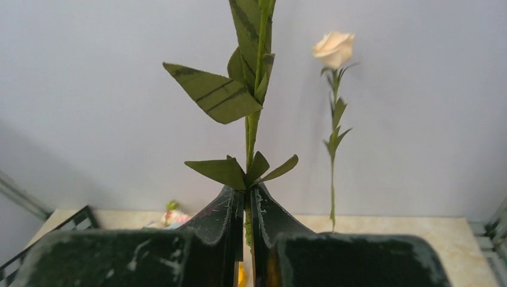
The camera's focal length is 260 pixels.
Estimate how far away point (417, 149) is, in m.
0.430
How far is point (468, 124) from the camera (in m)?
0.383
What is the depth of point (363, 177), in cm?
49.6
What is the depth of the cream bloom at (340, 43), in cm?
26.6
